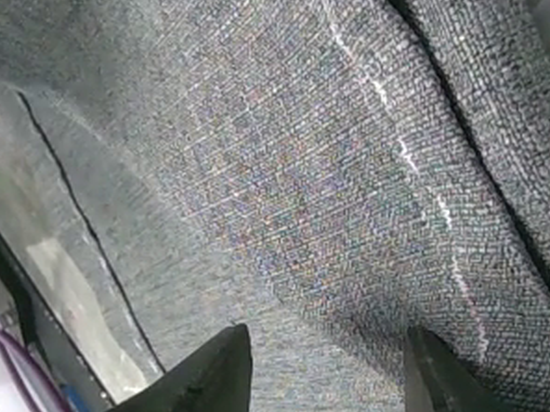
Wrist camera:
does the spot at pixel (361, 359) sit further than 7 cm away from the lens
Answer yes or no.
yes
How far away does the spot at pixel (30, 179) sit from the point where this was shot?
35.5 cm
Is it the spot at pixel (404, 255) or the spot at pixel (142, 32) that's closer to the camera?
the spot at pixel (404, 255)
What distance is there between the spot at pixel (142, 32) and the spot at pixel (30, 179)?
18.9 cm
